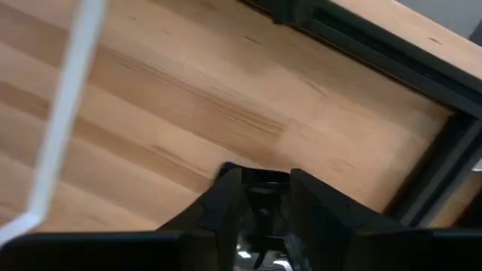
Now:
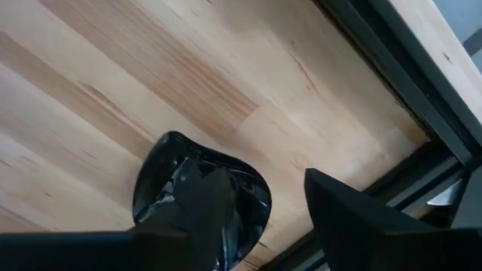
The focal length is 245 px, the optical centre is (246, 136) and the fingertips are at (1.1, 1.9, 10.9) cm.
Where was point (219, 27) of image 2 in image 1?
[238, 74]
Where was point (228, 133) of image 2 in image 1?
[268, 154]
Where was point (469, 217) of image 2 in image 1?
out of view
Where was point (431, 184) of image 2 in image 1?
[468, 151]
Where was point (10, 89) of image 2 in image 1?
[102, 163]
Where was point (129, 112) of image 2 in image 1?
[186, 158]
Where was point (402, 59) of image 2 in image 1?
[393, 54]
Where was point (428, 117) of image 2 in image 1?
[441, 96]
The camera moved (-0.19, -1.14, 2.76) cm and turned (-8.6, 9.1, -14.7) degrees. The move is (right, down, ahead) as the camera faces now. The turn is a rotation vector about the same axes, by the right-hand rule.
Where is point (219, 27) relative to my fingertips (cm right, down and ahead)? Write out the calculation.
Match in image 1: (238, 74)
Lens distortion: small
Corrected for the turn = (238, 74) rotated by (8.6, -9.1, 14.7) degrees = (220, 27)
Shift in x = 220 − 219 = 1 px, too small to triangulate
Estimated depth ≈ 13.0 cm
Right of the camera = (x − centre x) × depth / focal length = (219 − 246) × 13.0 / 245 = -1.4 cm
Down from the camera = (y − centre y) × depth / focal length = (27 − 136) × 13.0 / 245 = -5.8 cm
Offset = (right, down, depth) − fingertips = (-1.4, -5.8, 13.0) − (1.1, 1.9, 10.9) = (-2.5, -7.7, 2.1) cm
Would closing now pinch that exact spot? no
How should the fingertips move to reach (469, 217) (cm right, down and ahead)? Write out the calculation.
Match in image 1: out of view, so can't triangulate
Estimated depth ≈ 16.0 cm
Right of the camera ≈ 14.8 cm
Down from the camera ≈ 5.4 cm
Offset = (right, down, depth) − fingertips = (14.8, 5.4, 16.0) − (1.1, 1.9, 10.9) = (13.7, 3.5, 5.1) cm
Would closing now pinch that exact spot? no
